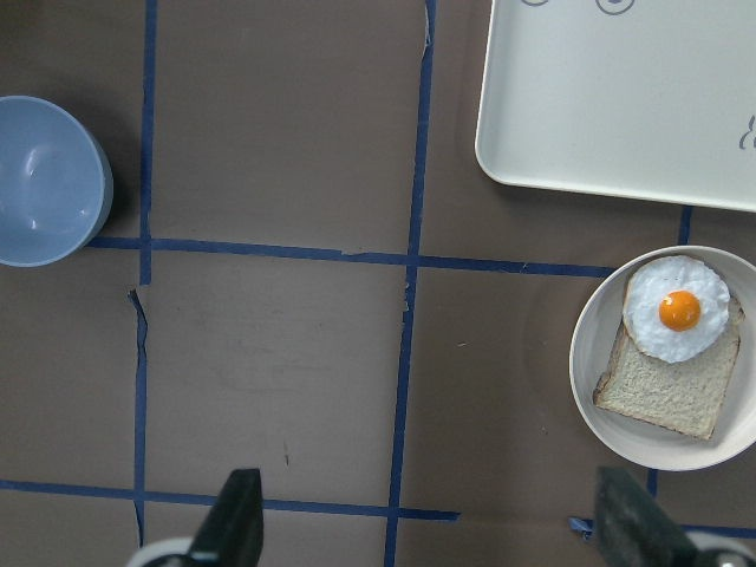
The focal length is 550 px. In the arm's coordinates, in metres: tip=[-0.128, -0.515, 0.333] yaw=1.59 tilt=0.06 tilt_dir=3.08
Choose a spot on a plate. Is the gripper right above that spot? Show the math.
Plate: at (585, 343)
Where the gripper would land: (396, 328)
Error right in the picture ~ 0.166 m
Error up in the picture ~ -0.015 m
Picture right, in the arm's axes = (cos(yaw), sin(yaw)) = (cos(1.59), sin(1.59)) = (-0.019, 1.000)
Picture up, in the arm's axes = (-sin(yaw), cos(yaw)) = (-1.000, -0.019)
Move = error right * picture right + error up * picture up = 0.166 * (-0.019, 1.000) + (-0.015) * (-1.000, -0.019) = (0.012, 0.166) m
Goal = tip + move = (-0.128, -0.515) + (0.012, 0.166) = (-0.116, -0.349) m
Distance to move = sqrt(0.012**2 + 0.166**2) = 0.166 m
Lined up (within 0.02 m)? 0.166 >= 0.02, so no
